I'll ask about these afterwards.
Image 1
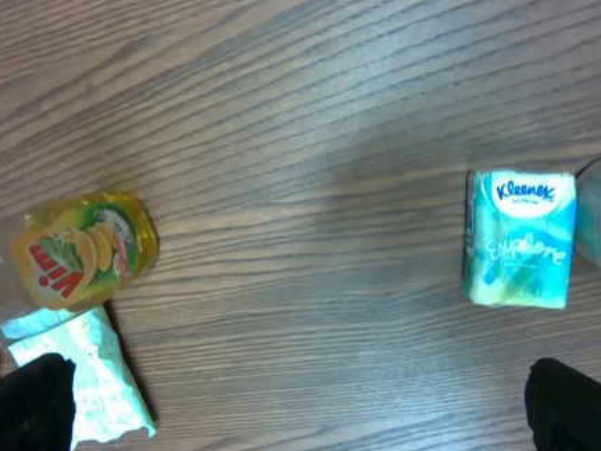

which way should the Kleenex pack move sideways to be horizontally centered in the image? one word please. Left
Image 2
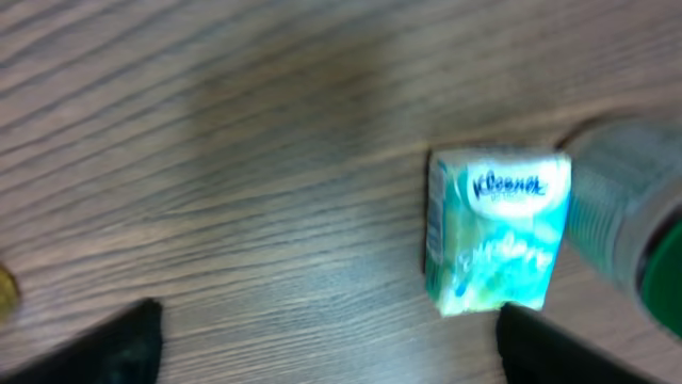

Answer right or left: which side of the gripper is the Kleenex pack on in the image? Right
